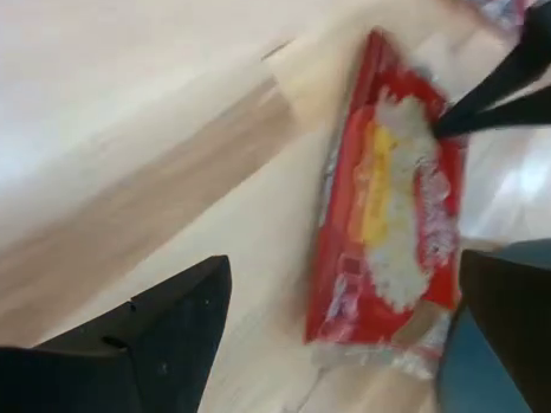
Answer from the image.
Input: Along the approach vector, what's the offset from the TCP to the bag at (383,225) in m?
Output: About 0.092 m.
Input: How far must the arm move sideways so the gripper is aligned with the bag at (383,225) in m?
Output: 0.029 m to the right.
